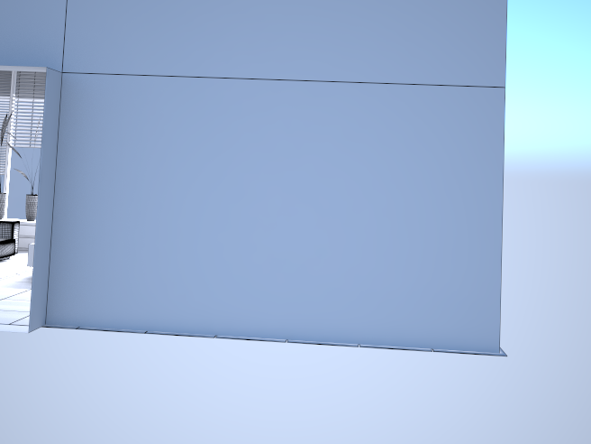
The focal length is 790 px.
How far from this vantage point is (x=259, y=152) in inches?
272

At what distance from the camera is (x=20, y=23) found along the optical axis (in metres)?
6.99

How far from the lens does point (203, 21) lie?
6.87 m

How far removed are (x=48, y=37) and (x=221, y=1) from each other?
160 centimetres

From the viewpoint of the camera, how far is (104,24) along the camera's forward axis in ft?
22.7

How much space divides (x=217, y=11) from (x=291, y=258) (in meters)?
2.26

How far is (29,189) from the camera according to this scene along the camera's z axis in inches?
994

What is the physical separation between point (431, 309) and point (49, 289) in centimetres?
332

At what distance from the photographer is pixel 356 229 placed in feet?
22.5

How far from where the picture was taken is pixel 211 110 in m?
6.91

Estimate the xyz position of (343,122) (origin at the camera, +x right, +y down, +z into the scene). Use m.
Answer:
(0.42, -0.86, 6.82)

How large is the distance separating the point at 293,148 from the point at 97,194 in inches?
69.9

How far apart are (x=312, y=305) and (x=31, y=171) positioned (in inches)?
802

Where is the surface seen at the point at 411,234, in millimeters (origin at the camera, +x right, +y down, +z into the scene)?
(983, 100, 6835)

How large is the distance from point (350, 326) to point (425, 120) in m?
1.86

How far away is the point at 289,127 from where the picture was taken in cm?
686

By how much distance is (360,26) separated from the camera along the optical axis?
677cm

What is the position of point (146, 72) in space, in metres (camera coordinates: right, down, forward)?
(-1.32, -1.31, 6.93)
